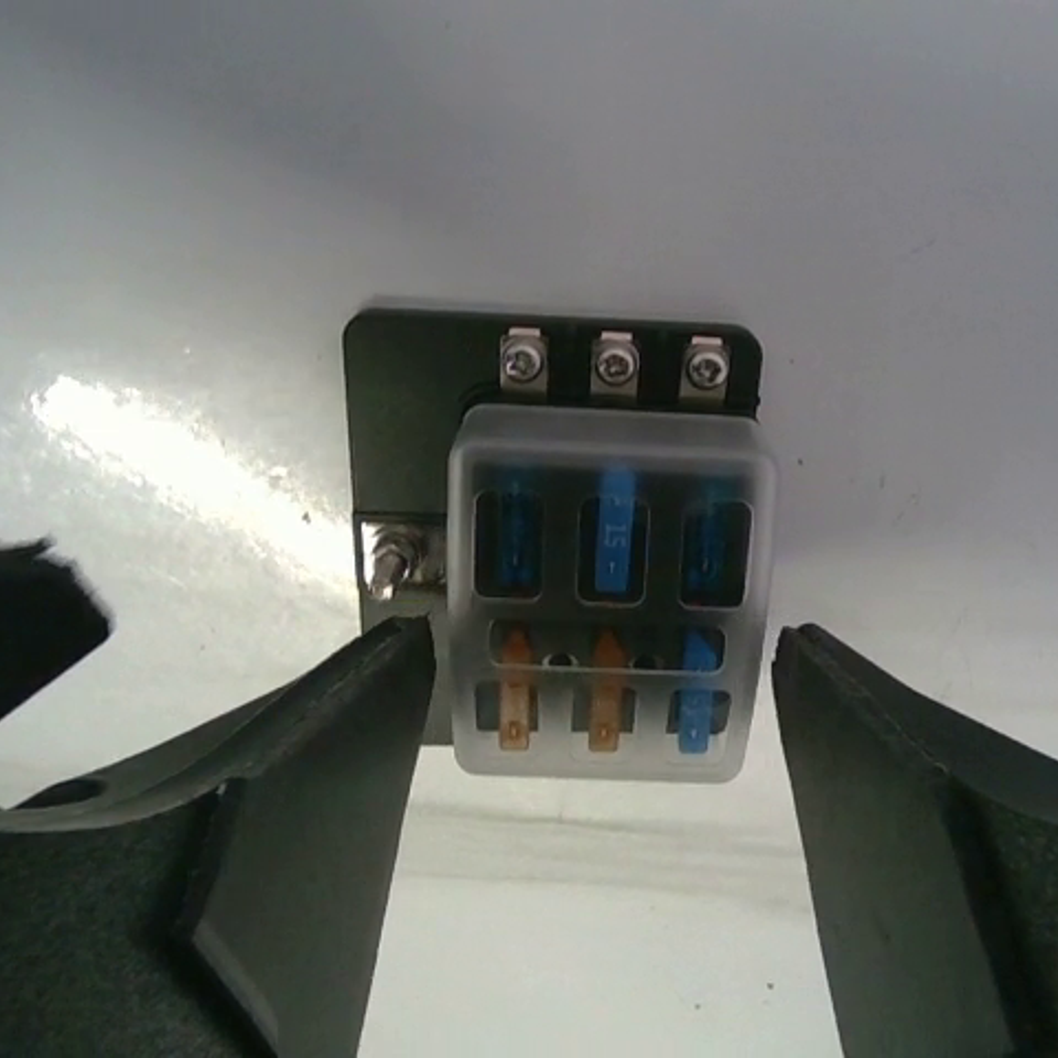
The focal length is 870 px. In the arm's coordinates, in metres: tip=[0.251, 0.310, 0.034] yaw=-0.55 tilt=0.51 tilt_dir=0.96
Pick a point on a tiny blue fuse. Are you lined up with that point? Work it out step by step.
Tiny blue fuse: at (620, 483)
Going straight down, the gripper lands at: (586, 639)
Offset right in the image: about 0.006 m
Offset up in the image: about 0.030 m
Image right, in the arm's axes = (cos(yaw), sin(yaw)) = (cos(-0.55), sin(-0.55)) = (0.853, -0.523)
Image up, in the arm's axes = (-sin(yaw), cos(yaw)) = (0.523, 0.853)
Move = offset right * image right + offset up * image up = 0.006 * (0.853, -0.523) + 0.030 * (0.523, 0.853) = (0.021, 0.022) m
New position = tip + move = (0.251, 0.310) + (0.021, 0.022) = (0.272, 0.332) m
Length of the move = sqrt(0.021^2 + 0.022^2) = 0.030 m
Lined up (within 0.02 m)? 0.030 >= 0.02, so no
